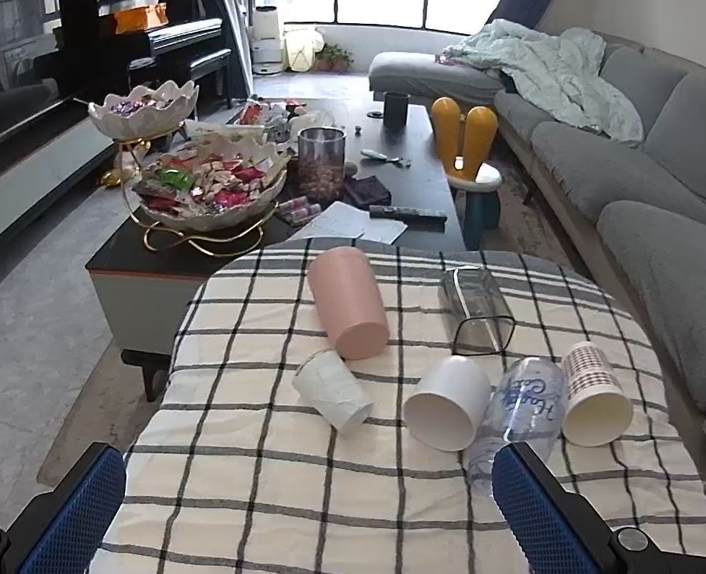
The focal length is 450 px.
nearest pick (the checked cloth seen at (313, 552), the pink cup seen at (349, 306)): the checked cloth
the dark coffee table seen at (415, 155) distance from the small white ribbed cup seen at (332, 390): 967 millimeters
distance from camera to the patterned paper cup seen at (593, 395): 347 millimeters
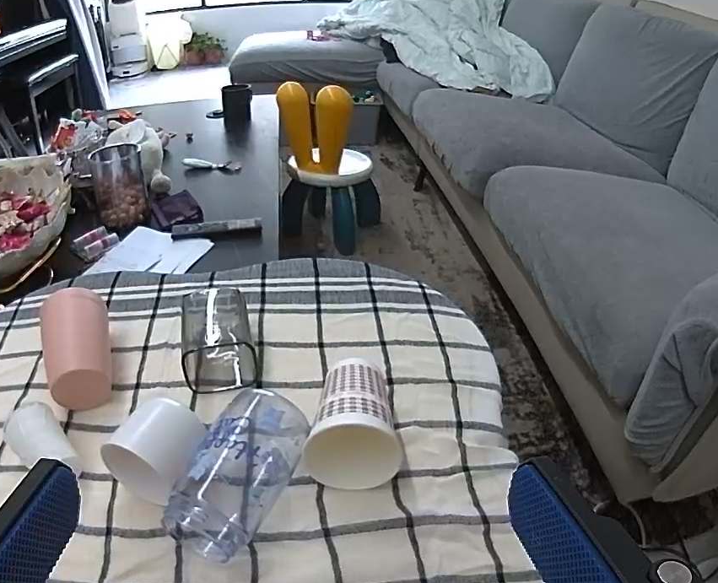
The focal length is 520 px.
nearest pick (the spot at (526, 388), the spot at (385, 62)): the spot at (526, 388)
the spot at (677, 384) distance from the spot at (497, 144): 891 millimeters
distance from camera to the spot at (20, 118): 2156 millimeters
